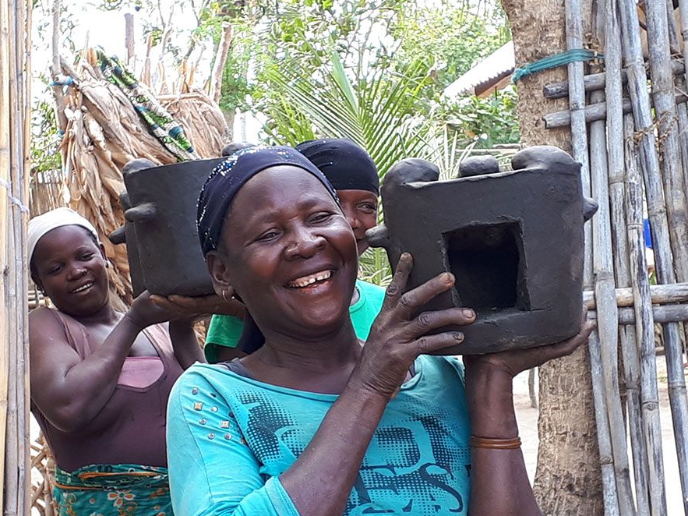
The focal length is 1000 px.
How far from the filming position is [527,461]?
8.21m

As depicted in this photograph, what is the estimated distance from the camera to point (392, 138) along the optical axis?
5798mm

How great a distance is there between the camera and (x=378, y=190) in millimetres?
2573

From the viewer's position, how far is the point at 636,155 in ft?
8.76

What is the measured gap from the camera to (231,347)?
222 cm

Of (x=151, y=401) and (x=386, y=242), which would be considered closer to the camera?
(x=386, y=242)

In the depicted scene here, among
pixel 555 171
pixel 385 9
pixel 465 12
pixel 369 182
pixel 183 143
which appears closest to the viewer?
pixel 555 171

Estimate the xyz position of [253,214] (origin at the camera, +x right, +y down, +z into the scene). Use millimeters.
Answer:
(-124, -59, 1370)

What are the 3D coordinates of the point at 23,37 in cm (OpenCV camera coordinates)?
(-69, -47, 215)

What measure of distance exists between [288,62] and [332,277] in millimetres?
7793

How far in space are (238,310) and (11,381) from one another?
0.50 m

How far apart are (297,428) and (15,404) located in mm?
933

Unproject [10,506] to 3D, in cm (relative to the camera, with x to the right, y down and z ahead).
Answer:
(-68, 50, 202)

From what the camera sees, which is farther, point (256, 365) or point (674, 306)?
point (674, 306)

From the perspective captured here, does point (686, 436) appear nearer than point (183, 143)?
Yes

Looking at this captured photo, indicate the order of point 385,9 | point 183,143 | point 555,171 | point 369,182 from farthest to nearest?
point 385,9, point 183,143, point 369,182, point 555,171

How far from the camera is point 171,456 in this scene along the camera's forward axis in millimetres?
1322

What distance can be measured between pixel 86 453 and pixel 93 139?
1518 millimetres

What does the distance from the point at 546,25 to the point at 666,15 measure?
0.35 m

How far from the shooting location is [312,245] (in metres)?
1.34

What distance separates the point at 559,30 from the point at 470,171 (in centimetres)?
169

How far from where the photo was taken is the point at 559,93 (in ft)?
9.26

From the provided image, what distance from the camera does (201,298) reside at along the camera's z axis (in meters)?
1.97
